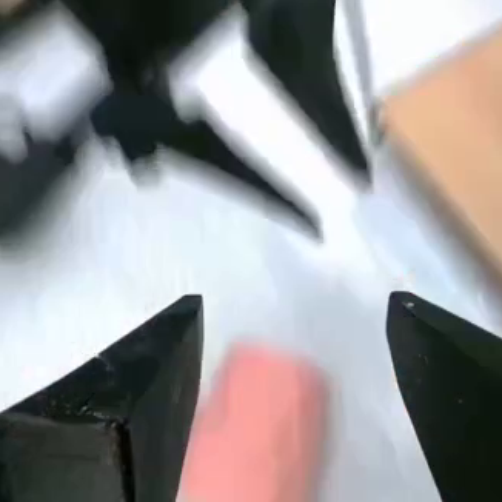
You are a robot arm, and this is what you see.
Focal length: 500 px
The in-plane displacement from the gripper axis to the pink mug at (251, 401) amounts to 7 millimetres left and 193 millimetres down.
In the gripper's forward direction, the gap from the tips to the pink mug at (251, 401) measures 203 millimetres.
